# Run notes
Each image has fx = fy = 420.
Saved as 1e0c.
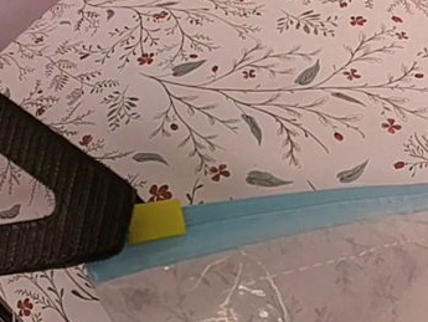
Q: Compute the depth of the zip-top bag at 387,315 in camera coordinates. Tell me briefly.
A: I'd say 217 millimeters.
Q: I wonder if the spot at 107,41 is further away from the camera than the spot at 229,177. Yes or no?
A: yes
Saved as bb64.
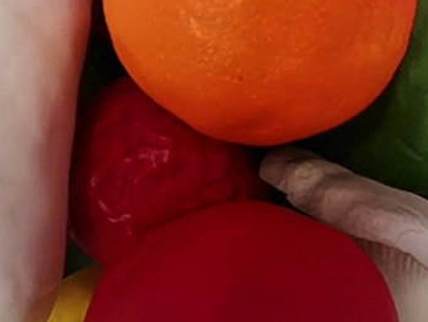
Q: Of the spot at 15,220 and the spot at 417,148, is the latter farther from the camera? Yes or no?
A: yes
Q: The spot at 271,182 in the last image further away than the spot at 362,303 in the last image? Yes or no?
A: yes
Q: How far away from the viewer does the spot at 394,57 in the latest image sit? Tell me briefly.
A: Roughly 83 millimeters.
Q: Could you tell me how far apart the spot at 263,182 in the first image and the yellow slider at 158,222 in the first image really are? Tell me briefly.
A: It's about 199 millimeters.
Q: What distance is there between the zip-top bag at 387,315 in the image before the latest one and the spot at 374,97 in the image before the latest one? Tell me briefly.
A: I'd say 172 millimeters.
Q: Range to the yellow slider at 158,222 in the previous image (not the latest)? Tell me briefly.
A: 97 millimeters.
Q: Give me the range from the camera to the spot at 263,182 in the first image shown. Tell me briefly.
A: 290 millimeters, roughly.
